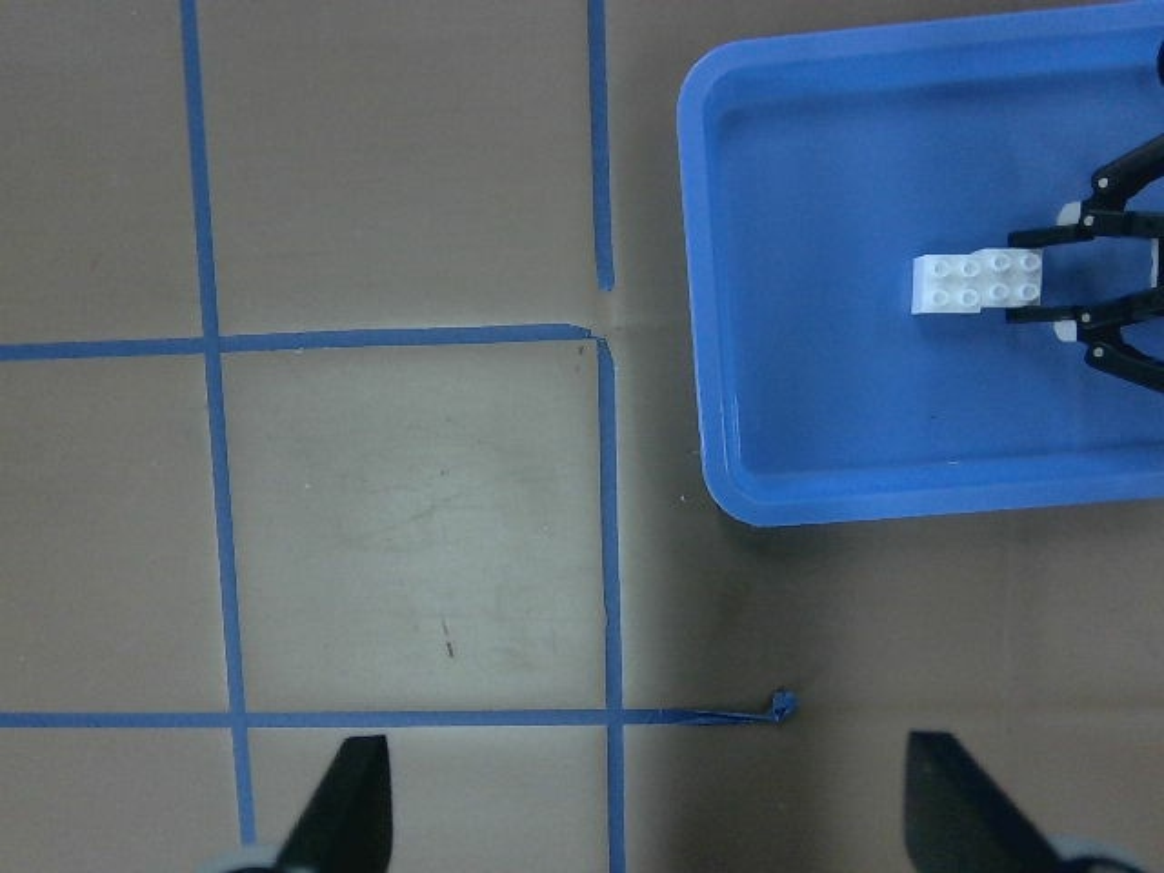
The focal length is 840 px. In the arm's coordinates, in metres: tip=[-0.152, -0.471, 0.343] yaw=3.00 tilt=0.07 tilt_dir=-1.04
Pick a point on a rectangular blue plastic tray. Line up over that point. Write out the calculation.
Rectangular blue plastic tray: at (850, 153)
Going straight down, the gripper lands at: (637, 499)
Offset right in the picture ≈ 0.125 m
Offset up in the picture ≈ 0.199 m
Picture right, in the arm's axes = (cos(yaw), sin(yaw)) = (cos(3.00), sin(3.00)) = (-0.990, 0.141)
Picture up, in the arm's axes = (-sin(yaw), cos(yaw)) = (-0.141, -0.990)
Move = offset right × picture right + offset up × picture up = 0.125 × (-0.990, 0.141) + 0.199 × (-0.141, -0.990) = (-0.152, -0.179) m
New position = tip + move = (-0.152, -0.471) + (-0.152, -0.179) = (-0.304, -0.650) m
Distance to move = √((-0.152)² + (-0.179)²) = 0.235 m
Lined up to begin with (within 0.02 m)? 0.235 ≥ 0.02, so no
